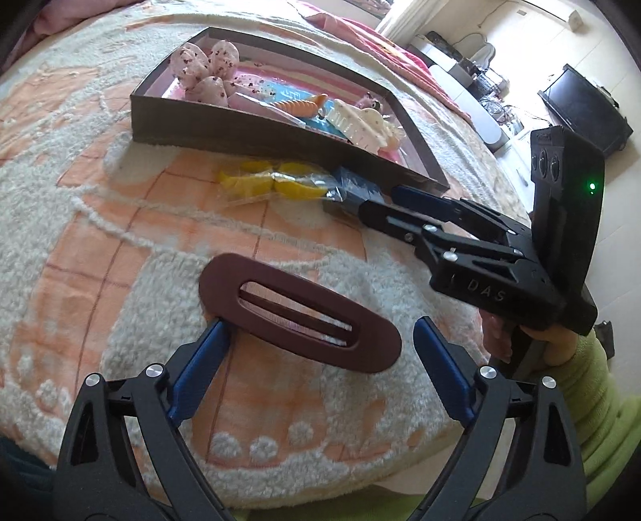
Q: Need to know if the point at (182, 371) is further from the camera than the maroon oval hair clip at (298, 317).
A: No
